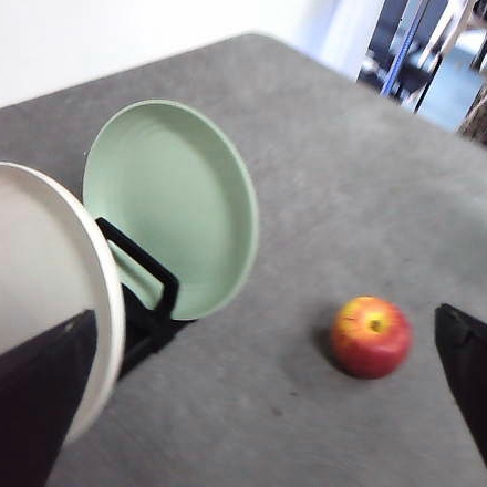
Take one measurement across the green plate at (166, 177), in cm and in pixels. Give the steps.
Actual span ~ 19.6 cm
Opposite edges: (112, 117), (243, 282)
Span in pixels = sqrt((243 - 112)**2 + (282 - 117)**2) = 211 px
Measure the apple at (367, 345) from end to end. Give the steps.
Actual span ~ 7.6 cm
Opposite edges: (357, 376), (383, 300)
Span in pixels = sqrt((383 - 357)**2 + (376 - 300)**2) = 80 px
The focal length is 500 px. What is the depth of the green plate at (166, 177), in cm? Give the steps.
Depth = focal length * actual span / span in pixels = 500 * 19.6 / 211 = 46.4 cm
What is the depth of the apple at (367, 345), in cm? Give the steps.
Depth = focal length * actual span / span in pixels = 500 * 7.6 / 80 = 47.5 cm
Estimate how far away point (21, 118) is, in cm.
67.5
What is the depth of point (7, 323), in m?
0.396
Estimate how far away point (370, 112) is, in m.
0.888
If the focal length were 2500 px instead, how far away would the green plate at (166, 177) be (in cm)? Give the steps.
Depth = focal length * actual span / span in pixels = 2500 * 19.6 / 211 = 232.2 cm
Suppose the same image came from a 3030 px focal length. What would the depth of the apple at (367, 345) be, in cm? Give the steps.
Depth = focal length * actual span / span in pixels = 3030 * 7.6 / 80 = 287.9 cm
